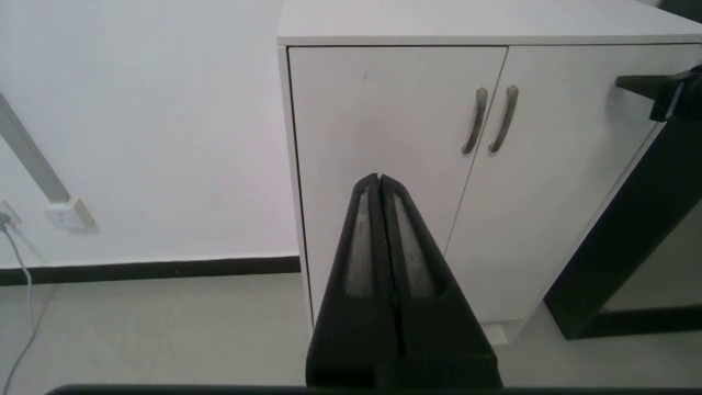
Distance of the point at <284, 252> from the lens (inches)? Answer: 42.5 in.
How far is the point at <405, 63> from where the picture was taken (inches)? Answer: 16.6 in.
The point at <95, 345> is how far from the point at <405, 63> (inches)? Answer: 42.2 in.
